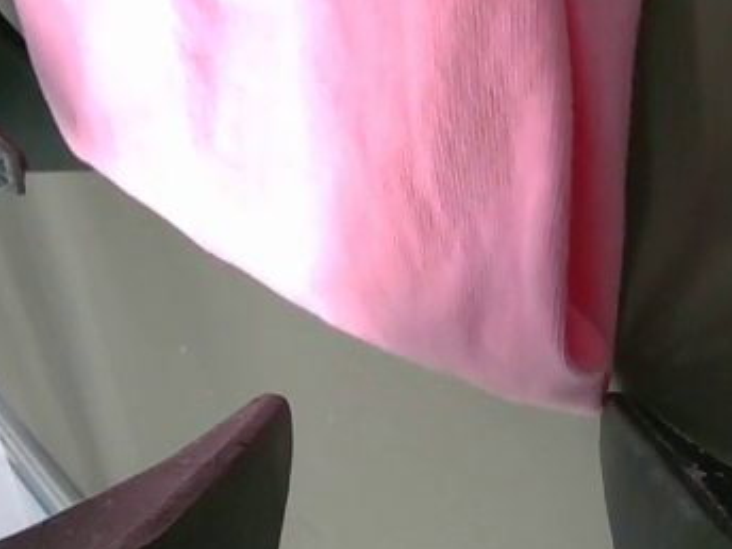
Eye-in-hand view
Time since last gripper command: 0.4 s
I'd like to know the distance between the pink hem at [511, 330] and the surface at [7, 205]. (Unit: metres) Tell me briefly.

Just about 0.400 m.

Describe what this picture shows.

A close-up view shows a pink piece of fabric above a plain grayish surface, with dark gripper fingers at the bottom edge.

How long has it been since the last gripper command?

0.4 s

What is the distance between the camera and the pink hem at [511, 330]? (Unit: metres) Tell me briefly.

Approximately 0.123 m.

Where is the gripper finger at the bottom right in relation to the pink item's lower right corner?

It is just below the corner, right next to it.

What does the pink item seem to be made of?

Soft knit fabric

